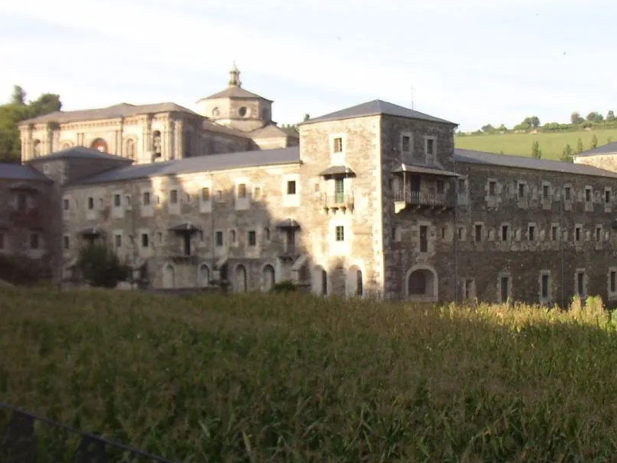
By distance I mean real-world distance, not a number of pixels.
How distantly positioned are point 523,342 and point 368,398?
6.46m

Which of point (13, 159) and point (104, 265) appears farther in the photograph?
point (13, 159)

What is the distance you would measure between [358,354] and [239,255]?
2607cm

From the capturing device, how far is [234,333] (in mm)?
17815

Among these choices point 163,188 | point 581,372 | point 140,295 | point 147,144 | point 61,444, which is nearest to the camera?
point 61,444

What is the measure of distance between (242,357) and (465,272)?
24.9m

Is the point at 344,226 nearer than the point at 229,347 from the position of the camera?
No

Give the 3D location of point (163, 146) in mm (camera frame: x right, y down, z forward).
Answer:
(-9441, -5560, 54929)

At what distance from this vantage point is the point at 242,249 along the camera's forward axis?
134 feet

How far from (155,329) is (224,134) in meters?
41.4

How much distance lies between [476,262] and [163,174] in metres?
17.3

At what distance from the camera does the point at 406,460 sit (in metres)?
8.73

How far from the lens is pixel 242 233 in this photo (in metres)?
41.1

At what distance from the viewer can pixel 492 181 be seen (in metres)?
40.8

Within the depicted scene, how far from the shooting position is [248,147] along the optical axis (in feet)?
197

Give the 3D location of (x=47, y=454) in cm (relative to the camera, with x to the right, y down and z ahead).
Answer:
(-306, 262, 1002)

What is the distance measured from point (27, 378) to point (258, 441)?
4959 mm

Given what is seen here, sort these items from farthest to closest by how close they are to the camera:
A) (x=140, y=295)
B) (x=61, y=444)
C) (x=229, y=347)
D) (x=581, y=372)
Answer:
1. (x=140, y=295)
2. (x=229, y=347)
3. (x=581, y=372)
4. (x=61, y=444)

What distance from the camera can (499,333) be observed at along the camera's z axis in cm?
1829

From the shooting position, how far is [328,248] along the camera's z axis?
37724mm

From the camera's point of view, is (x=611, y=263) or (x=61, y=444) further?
(x=611, y=263)

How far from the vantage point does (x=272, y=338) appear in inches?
676

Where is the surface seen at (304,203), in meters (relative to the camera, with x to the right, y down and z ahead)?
(-0.18, -1.29, 38.73)
